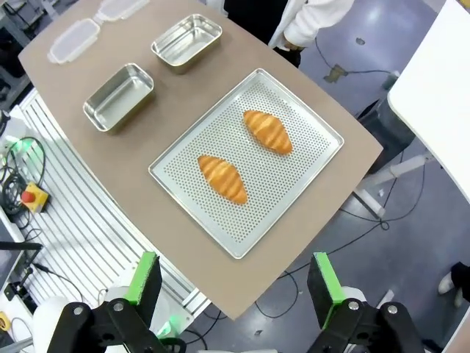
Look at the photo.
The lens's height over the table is 622 mm.
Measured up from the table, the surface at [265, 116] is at 46 mm.
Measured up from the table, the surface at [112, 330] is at 530 mm.
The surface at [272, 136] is 41 mm above the table.
